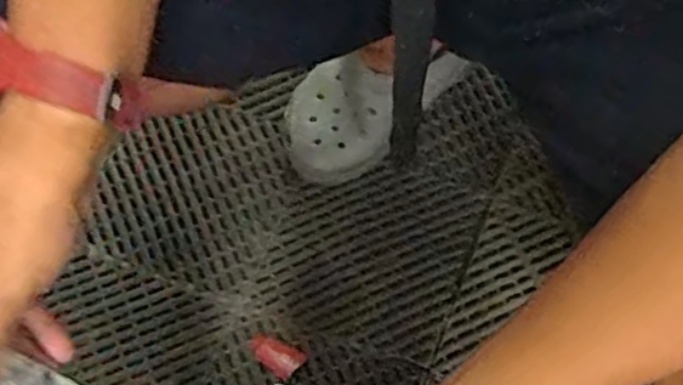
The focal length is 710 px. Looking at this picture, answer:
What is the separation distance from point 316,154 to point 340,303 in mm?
152

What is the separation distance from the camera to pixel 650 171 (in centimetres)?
30.6

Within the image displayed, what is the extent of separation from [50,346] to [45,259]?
7.7 cm

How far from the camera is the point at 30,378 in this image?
1.322 ft

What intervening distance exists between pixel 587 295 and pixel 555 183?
1.539ft

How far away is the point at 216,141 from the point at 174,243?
0.391 ft

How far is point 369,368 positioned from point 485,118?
0.300 metres

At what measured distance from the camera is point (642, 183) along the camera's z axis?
303 millimetres

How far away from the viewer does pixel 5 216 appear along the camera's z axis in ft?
1.161

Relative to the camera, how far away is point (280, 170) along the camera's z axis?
0.792 metres

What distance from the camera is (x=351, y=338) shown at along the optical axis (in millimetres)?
700

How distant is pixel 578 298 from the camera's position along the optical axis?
29.4 centimetres

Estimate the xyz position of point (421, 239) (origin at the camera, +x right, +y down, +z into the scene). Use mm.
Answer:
(86, 51, 739)

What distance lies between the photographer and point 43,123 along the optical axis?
0.363m

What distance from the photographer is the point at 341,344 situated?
699 mm

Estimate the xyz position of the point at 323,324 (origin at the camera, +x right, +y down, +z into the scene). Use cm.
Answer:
(-1.5, 13.4, 71.2)

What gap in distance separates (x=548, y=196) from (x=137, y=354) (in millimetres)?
443

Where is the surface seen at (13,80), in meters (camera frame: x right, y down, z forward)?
(-0.148, -0.048, 0.373)
